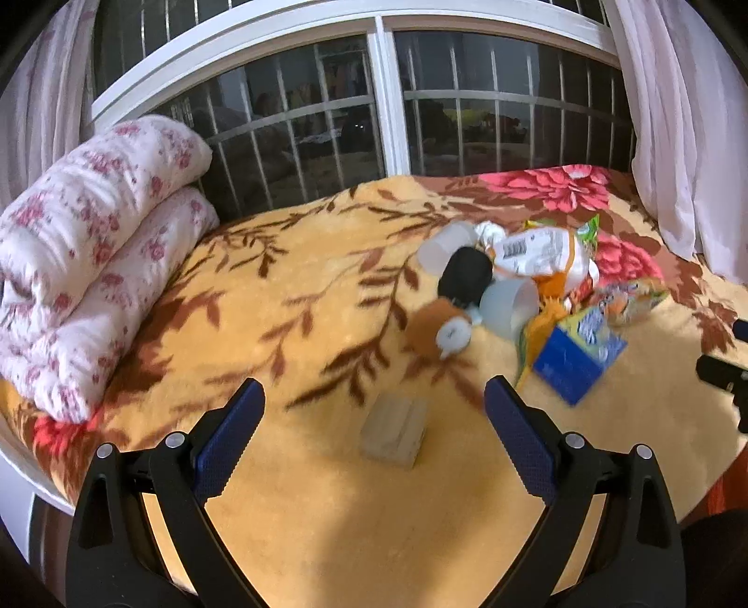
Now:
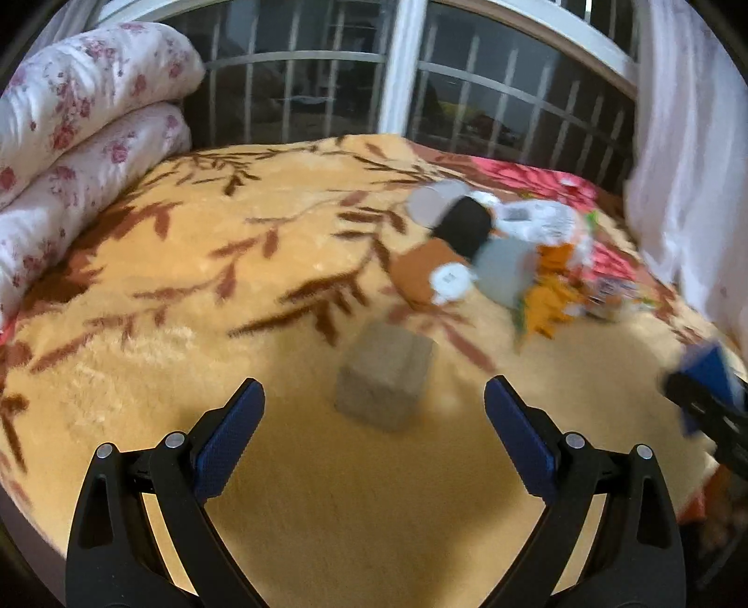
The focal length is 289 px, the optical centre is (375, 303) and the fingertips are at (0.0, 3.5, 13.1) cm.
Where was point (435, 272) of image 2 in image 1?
[439, 331]
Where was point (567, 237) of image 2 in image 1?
[559, 263]
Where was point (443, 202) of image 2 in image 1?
[446, 256]
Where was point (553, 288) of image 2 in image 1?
[553, 315]
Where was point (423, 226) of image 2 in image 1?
[434, 275]
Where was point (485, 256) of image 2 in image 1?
[488, 298]
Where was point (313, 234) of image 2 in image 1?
[340, 307]
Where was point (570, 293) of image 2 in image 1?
[569, 315]
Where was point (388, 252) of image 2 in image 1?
[404, 311]
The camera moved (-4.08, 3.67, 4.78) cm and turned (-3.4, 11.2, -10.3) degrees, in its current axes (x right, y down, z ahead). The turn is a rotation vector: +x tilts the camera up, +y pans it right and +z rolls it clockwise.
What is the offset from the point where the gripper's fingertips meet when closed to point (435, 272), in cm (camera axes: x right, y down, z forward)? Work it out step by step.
Match in image 1: (439, 331)
Lens distortion: small
With the camera's turn undone = (439, 331) rotated by (3.4, -11.2, 10.3) degrees = (377, 319)
Shift in x = 377 - 435 = -58 px
Pixels from centre = 377 - 375 = 2 px
Depth = (focal length × move right - pixels from centre × move ahead) / shift = (289 × (-4.08) - 2 × 4.78) / (-58) = (-1179.12 - 9.56) / (-58) = -1188.68 / (-58) = 20.5 cm
Right of the camera = (x - centre x) × depth / focal length = (435 - 375) × 20.5 / 289 = 4.3 cm
Down from the camera = (y - centre y) × depth / focal length = (272 - 303) × 20.5 / 289 = -2.2 cm
From the fingertips = (right, down, depth) - fingertips = (4.3, -2.2, 20.5) - (0.0, 3.5, 13.1) = (4.3, -5.7, 7.4) cm
Is that point where the fingertips would close? no
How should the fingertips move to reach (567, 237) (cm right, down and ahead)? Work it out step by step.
Match in image 1: (559, 263)
Lens distortion: too large to triangulate
Estimated depth ≈ 21.8 cm
Right of the camera ≈ 17.6 cm
Down from the camera ≈ -6.1 cm
From the fingertips = (right, down, depth) - fingertips = (17.6, -6.1, 21.8) - (0.0, 3.5, 13.1) = (17.6, -9.6, 8.7) cm
Is that point where the fingertips would close? no
